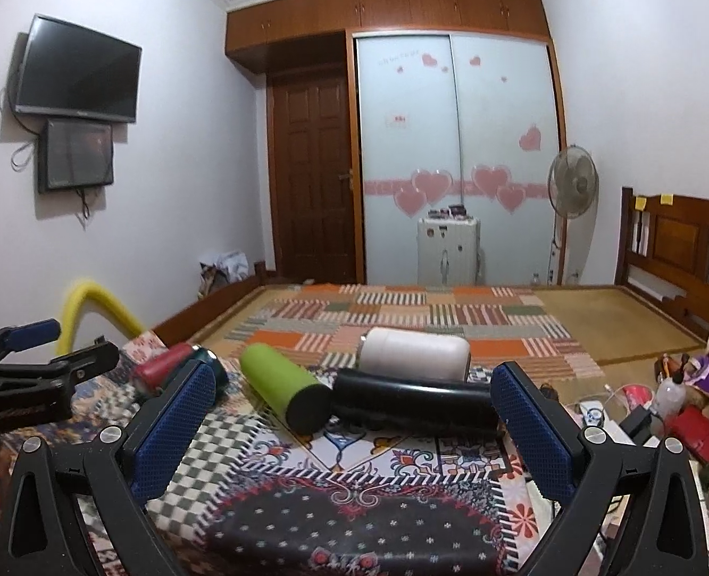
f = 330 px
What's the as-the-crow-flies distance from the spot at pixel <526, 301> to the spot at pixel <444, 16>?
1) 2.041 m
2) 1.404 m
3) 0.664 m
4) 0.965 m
1)

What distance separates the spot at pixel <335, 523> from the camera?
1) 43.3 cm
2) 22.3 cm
2)

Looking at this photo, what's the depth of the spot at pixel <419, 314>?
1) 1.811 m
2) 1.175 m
2)

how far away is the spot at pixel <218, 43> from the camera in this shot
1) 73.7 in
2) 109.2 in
1)

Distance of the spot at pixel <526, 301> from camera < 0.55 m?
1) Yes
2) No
2)

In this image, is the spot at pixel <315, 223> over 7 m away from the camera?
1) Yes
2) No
2)

